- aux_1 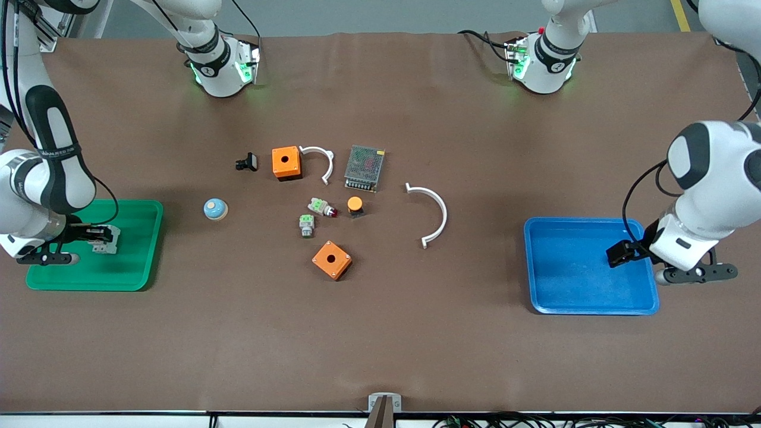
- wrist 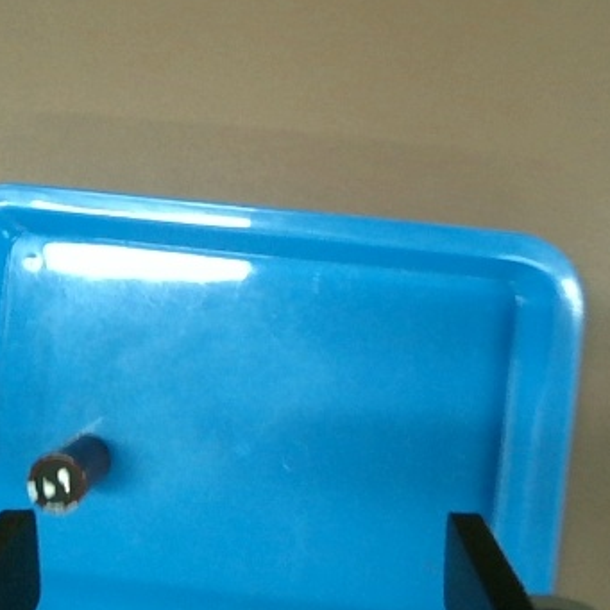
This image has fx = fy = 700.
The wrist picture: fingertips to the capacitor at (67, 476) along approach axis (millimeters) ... 176
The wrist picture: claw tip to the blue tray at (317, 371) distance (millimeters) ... 223
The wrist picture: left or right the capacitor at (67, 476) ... left
